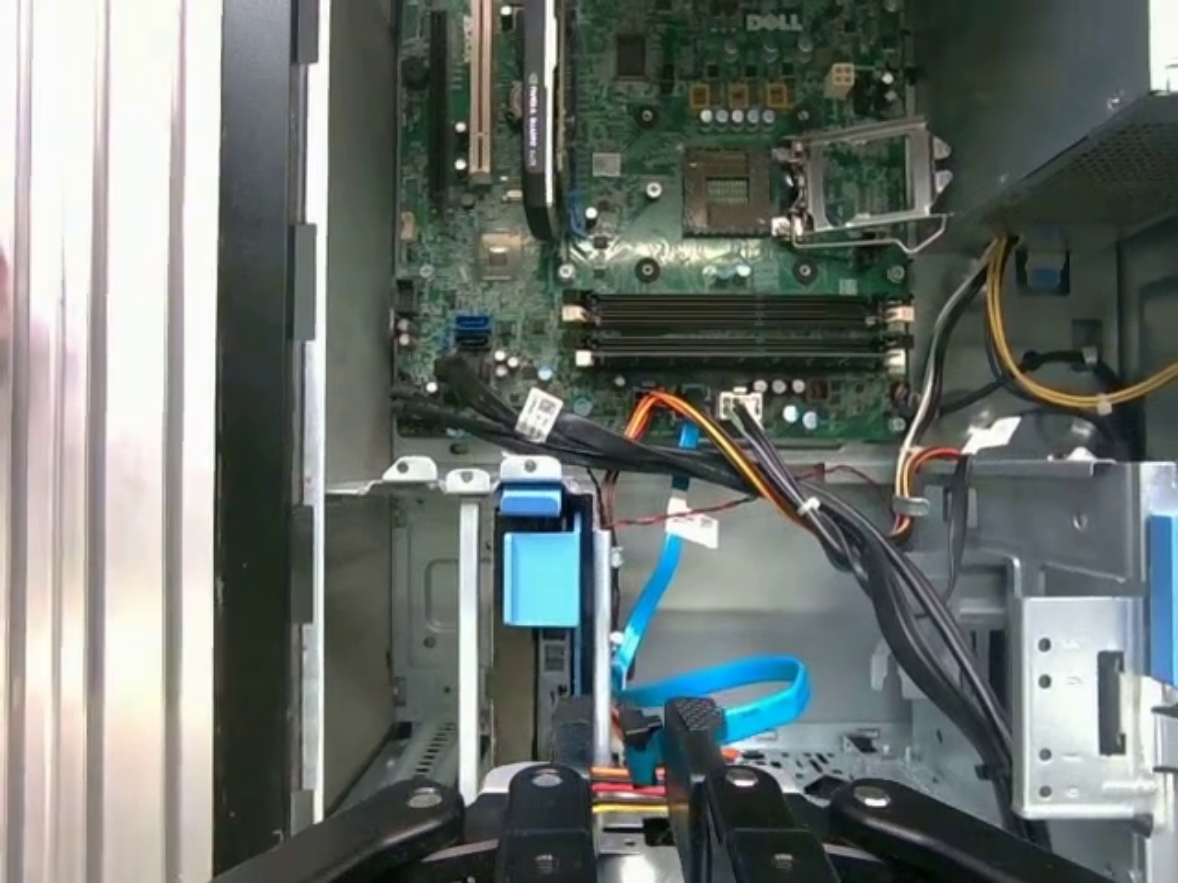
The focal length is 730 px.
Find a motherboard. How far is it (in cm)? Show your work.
Location: (599, 243)
Edge pixels: (400, 222), (851, 222)
Size in the image = 851 − 400 = 451 px
Physical size ≈ 21.2 cm
Depth = focal length × physical size ÷ size in the image = 730 × 21.2 ÷ 451 = 34.3 cm
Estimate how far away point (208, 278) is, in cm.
36.9
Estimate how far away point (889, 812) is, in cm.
10.6
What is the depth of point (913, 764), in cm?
33.2
